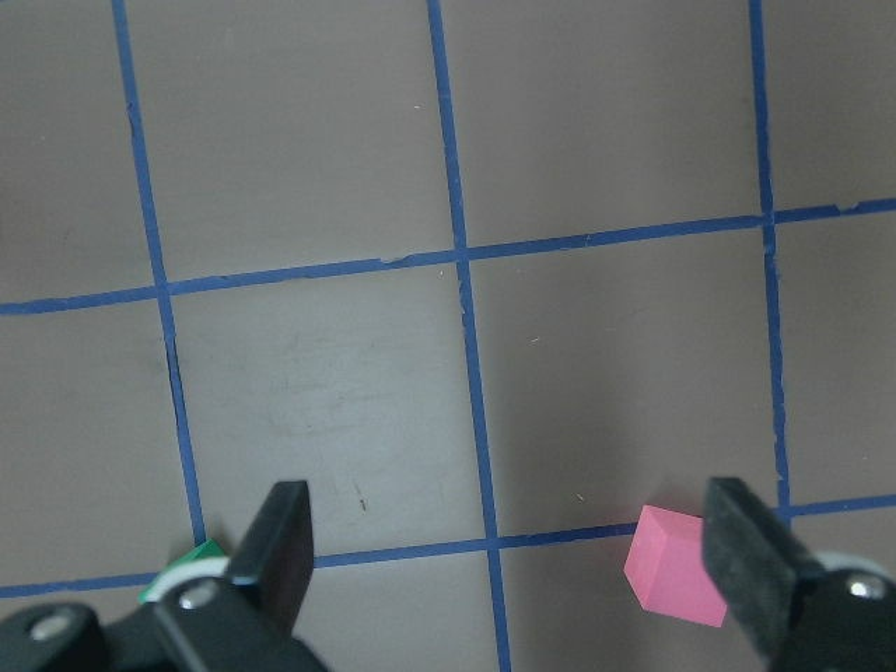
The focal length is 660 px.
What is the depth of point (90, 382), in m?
0.523
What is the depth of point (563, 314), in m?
0.514
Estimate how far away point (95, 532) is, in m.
0.537
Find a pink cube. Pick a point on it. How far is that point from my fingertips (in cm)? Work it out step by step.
Where the fingertips would meet: at (506, 492), depth ≈ 15.9 cm
Pink cube: at (667, 574), depth ≈ 47.1 cm
Ahead = object depth − fingertip depth = 47.1 − 15.9 = 31.2 cm
Right of the fingertips ≈ 13.8 cm
Down from the fingertips ≈ 13.5 cm
Total distance = √(ahead² + right² + down²) = √(31.2² + 13.8² + 13.5²) = 36.7 cm
